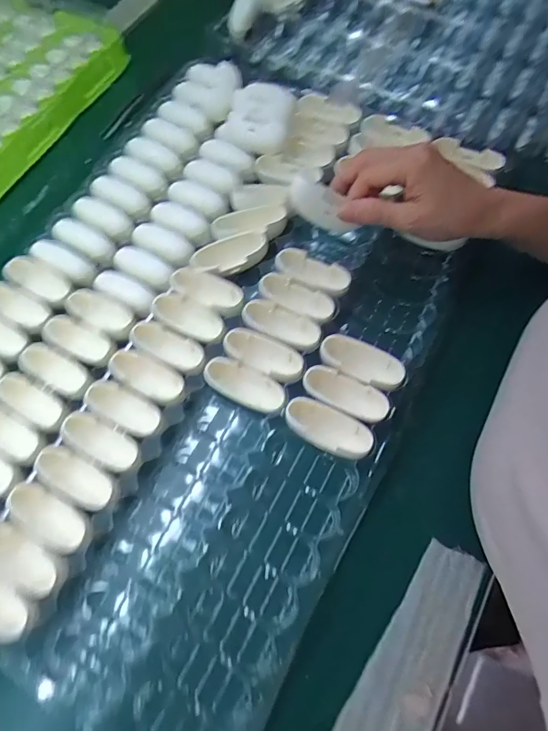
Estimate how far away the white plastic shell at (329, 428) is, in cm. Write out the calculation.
Endpoints: (285, 407), (371, 450)
Actual size ≈ 7.6 cm
Size in the image = √((371 − 285)² + (450 − 407)²) = 96 px
Focal length ≈ 430 px
Depth = focal length × actual size ÷ size in the image = 430 × 7.6 ÷ 96 = 34.0 cm
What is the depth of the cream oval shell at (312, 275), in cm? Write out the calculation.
Endpoints: (275, 256), (349, 287)
Actual size ≈ 7.2 cm
Size in the image = √((349 − 275)² + (287 − 256)²) = 80 px
Depth = focal length × actual size ÷ size in the image = 430 × 7.2 ÷ 80 = 38.7 cm
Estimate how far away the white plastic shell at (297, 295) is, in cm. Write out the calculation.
Endpoints: (259, 280), (334, 314)
Actual size ≈ 7.2 cm
Size in the image = √((334 − 259)² + (314 − 280)²) = 82 px
Depth = focal length × actual size ÷ size in the image = 430 × 7.2 ÷ 82 = 37.8 cm
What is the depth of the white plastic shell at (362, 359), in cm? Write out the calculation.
Endpoints: (322, 342), (403, 381)
Actual size ≈ 7.5 cm
Size in the image = √((403 − 322)² + (381 − 342)²) = 90 px
Depth = focal length × actual size ÷ size in the image = 430 × 7.5 ÷ 90 = 35.8 cm
